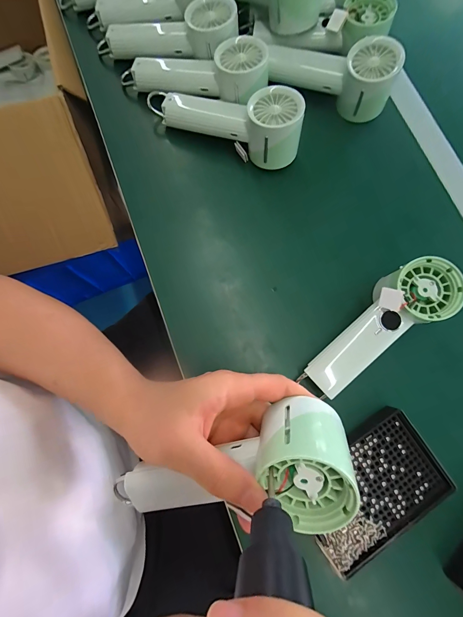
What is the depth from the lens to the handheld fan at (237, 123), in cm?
34.1
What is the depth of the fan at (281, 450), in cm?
20.7
